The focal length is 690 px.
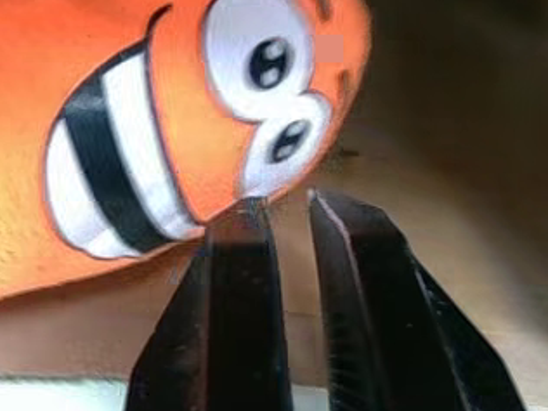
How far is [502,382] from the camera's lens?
0.070m

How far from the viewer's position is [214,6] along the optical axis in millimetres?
110

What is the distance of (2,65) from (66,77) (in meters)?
0.010

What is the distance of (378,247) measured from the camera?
0.265 feet

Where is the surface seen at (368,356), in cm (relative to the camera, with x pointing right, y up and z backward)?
(0.9, -1.5, -6.9)

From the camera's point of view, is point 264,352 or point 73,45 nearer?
point 264,352

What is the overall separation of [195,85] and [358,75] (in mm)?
38

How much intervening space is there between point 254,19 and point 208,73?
13 millimetres

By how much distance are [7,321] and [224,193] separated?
43 mm

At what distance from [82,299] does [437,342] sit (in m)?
0.072

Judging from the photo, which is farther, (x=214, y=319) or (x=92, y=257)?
(x=92, y=257)

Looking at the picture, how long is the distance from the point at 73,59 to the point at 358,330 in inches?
2.34

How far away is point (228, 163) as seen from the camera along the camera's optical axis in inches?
4.49

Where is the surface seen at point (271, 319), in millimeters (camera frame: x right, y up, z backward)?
(0, -12, -72)

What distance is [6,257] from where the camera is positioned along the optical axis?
4.07 inches

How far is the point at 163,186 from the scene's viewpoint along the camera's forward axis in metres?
0.109

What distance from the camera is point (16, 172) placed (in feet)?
0.327

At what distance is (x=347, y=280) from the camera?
79 mm

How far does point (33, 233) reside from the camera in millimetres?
103

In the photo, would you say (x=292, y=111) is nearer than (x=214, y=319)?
No

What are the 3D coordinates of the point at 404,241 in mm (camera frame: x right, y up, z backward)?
(15, -4, -82)
